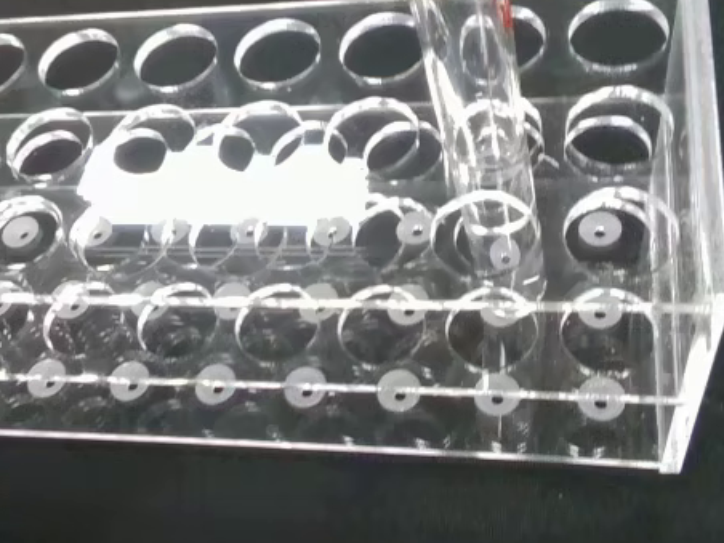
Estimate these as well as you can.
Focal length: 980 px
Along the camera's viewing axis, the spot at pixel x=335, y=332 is 229 millimeters out.
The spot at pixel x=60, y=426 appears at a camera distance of 251 millimeters.
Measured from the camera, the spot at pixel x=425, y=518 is 224 millimeters away.
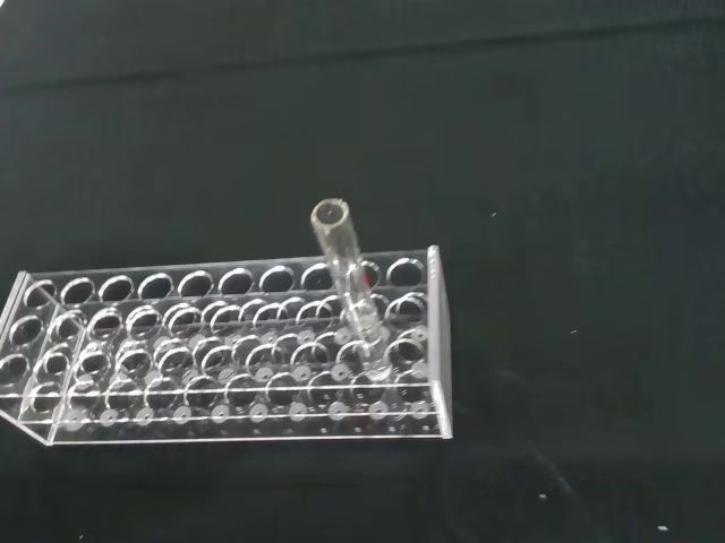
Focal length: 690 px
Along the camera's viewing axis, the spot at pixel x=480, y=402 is 390 millimeters out.
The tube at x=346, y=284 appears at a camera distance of 330 millimeters.
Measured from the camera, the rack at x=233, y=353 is 382 millimeters away.
